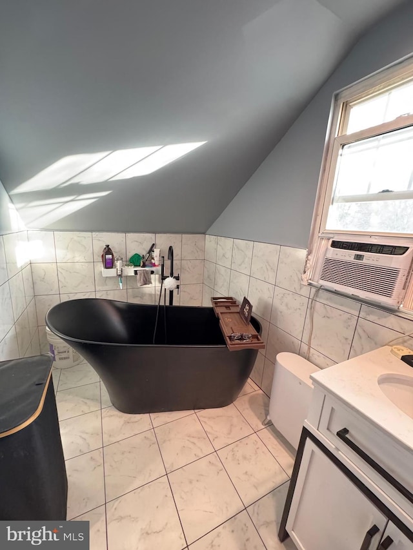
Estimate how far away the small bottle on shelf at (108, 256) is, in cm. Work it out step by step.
Endpoints: (106, 244), (109, 269)
Physical span ≈ 25.9 cm
Span in the image = √((109 − 106)² + (269 − 244)²) = 25 px
Focal length ≈ 220 px
Distance from the camera = focal length × physical span ÷ span in the image = 220 × 25.9 ÷ 25 = 227.9 cm
